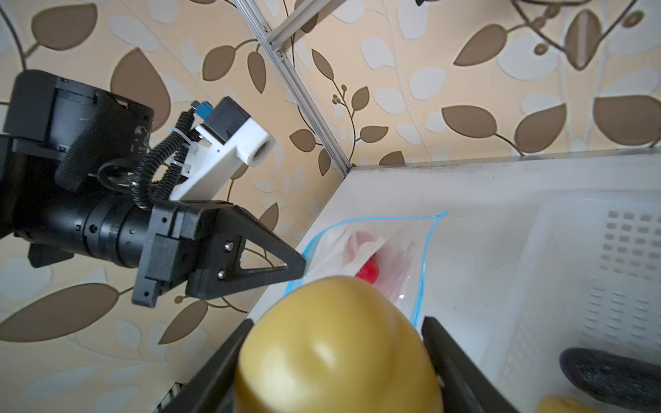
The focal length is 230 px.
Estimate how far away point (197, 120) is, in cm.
19.2
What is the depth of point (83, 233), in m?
0.166
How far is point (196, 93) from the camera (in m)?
0.542
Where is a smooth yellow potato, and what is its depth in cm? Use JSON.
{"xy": [334, 353], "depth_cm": 6.2}
